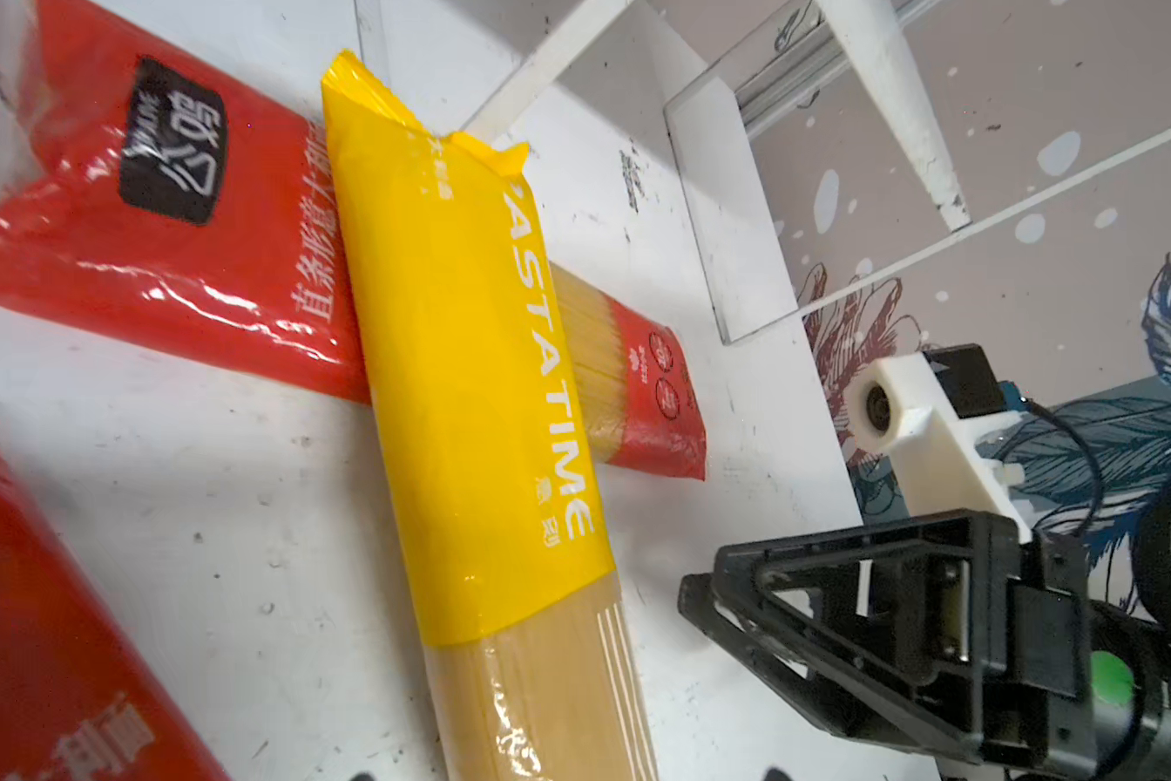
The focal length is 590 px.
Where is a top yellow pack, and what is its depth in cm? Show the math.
Position in the image: (456, 301)
Endpoints: (420, 124), (521, 619)
Size in pixels = √((521 - 420)² + (619 - 124)²) = 505 px
True size ≈ 14.3 cm
Depth = focal length · true size / size in pixels = 590 · 14.3 / 505 = 16.7 cm
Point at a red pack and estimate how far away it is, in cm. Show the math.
Position in the image: (171, 242)
Endpoints: (150, 347), (226, 76)
Size in pixels = √((226 - 150)² + (347 - 76)²) = 281 px
True size ≈ 7.5 cm
Depth = focal length · true size / size in pixels = 590 · 7.5 / 281 = 15.7 cm
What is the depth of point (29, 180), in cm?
13.1
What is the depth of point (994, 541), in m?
0.181
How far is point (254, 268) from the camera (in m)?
0.158
